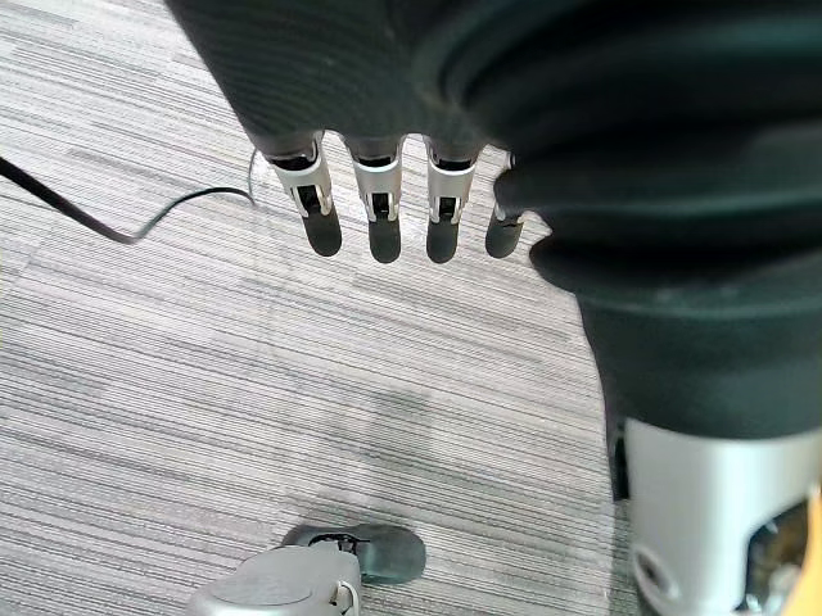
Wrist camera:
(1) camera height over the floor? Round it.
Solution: The camera is at 58 centimeters.
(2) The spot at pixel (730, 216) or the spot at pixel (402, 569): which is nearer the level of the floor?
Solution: It's the spot at pixel (402, 569).
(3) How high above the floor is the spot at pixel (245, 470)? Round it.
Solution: It's 0 centimeters up.
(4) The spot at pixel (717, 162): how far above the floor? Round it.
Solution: Its height is 55 centimeters.
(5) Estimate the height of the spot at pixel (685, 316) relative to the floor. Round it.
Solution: Its height is 54 centimeters.
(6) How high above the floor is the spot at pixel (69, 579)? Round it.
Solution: It's 0 centimeters up.
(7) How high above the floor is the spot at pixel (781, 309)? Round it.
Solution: It's 55 centimeters up.
